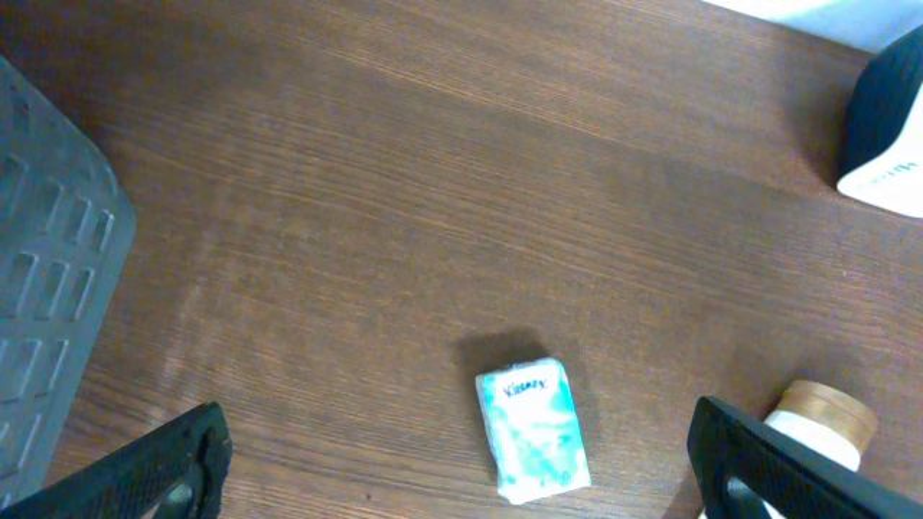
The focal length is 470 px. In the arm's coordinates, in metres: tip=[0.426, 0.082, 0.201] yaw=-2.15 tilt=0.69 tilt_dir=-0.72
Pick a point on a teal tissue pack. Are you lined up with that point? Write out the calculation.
Teal tissue pack: pixel (524, 391)
Going straight down, the gripper lands at: (423, 385)
Offset right in the picture ≈ 0.058 m
Offset up in the picture ≈ -0.001 m
Picture right, in the arm's axes = (cos(yaw), sin(yaw)) = (cos(-2.15), sin(-2.15)) = (-0.547, -0.837)
Picture up, in the arm's axes = (-sin(yaw), cos(yaw)) = (0.837, -0.547)
Move = offset right · picture right + offset up · picture up = 0.058 · (-0.547, -0.837) + (-0.001) · (0.837, -0.547) = (-0.033, -0.048) m
Goal = tip + move = (0.426, 0.082) + (-0.033, -0.048) = (0.393, 0.034) m
Distance to move = √((-0.033)² + (-0.048)²) = 0.058 m
Lined up (within 0.02 m)? 0.058 ≥ 0.02, so no
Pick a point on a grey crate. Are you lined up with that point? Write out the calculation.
Grey crate: pixel (65, 206)
Going straight down, the gripper lands at: (423, 385)
Offset right in the picture ≈ -0.170 m
Offset up in the picture ≈ 0.081 m
Picture right, in the arm's axes = (cos(yaw), sin(yaw)) = (cos(-2.15), sin(-2.15)) = (-0.547, -0.837)
Picture up, in the arm's axes = (-sin(yaw), cos(yaw)) = (0.837, -0.547)
Move = offset right · picture right + offset up · picture up = -0.170 · (-0.547, -0.837) + 0.081 · (0.837, -0.547) = (0.161, 0.098) m
Goal = tip + move = (0.426, 0.082) + (0.161, 0.098) = (0.587, 0.180) m
Distance to move = √(0.161² + 0.098²) = 0.188 m
Lined up (within 0.02 m)? 0.188 ≥ 0.02, so no
